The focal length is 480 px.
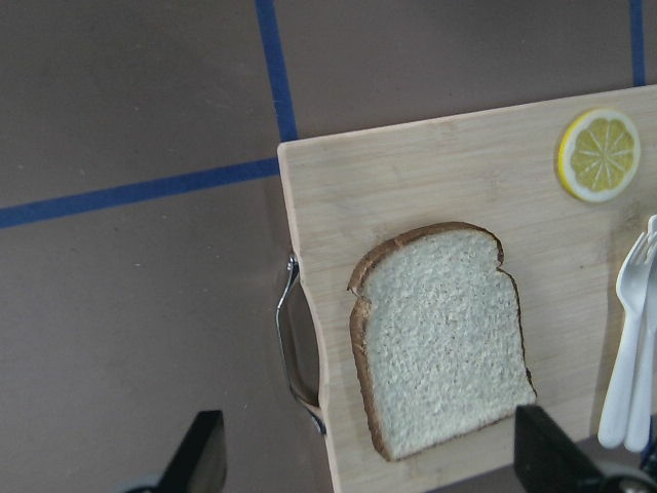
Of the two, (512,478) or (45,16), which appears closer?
(45,16)

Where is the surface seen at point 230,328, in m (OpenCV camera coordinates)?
(-0.058, 0.047, 0.274)

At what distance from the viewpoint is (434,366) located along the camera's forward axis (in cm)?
28.7

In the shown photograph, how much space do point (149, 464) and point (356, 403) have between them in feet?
0.41

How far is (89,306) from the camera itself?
0.25 meters

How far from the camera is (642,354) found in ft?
1.07

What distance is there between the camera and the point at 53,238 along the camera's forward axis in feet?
0.80

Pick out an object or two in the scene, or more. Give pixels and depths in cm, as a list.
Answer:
- lemon slice (597, 154): 29.6 cm

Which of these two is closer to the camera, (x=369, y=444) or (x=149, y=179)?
(x=149, y=179)

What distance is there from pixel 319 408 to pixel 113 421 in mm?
118

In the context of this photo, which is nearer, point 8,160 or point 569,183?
point 8,160

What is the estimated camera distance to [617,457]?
0.36 m

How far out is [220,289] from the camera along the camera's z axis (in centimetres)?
26.9

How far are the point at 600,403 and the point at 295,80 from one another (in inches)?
11.87

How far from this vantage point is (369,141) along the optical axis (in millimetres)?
263

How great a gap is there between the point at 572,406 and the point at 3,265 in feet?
1.18

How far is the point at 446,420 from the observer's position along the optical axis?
0.30 metres

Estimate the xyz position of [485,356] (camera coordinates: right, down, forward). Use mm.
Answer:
(94, 67, 292)
